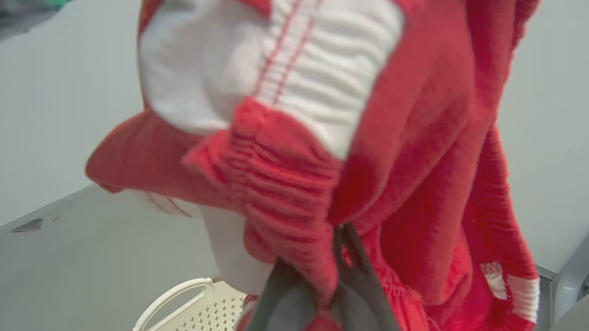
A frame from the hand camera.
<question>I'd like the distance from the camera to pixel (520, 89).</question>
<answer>59.0 centimeters</answer>
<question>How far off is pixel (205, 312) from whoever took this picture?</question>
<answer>50.1 centimeters</answer>
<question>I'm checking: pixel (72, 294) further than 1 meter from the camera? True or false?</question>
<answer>false</answer>
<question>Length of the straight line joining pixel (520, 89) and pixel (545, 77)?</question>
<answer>4.0 centimeters</answer>
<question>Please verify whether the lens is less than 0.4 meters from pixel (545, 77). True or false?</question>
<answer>false</answer>
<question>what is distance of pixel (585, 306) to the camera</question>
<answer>40.3 centimeters</answer>
